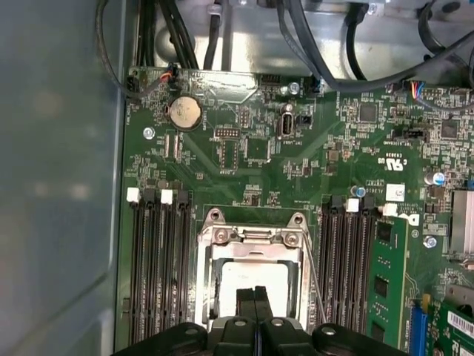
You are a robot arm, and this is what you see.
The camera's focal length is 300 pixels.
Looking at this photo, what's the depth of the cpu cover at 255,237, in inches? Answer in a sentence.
The estimated depth of the cpu cover at 255,237 from the camera is 7.5 inches.
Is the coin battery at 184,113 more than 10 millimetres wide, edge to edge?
yes
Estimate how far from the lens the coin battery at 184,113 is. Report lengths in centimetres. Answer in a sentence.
The estimated depth of the coin battery at 184,113 from the camera is 18.9 centimetres.
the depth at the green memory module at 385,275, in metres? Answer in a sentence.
The estimated depth of the green memory module at 385,275 from the camera is 0.180 metres.
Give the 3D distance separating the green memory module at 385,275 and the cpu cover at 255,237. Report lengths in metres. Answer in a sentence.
The 3D distance between the green memory module at 385,275 and the cpu cover at 255,237 comes to 0.083 metres.
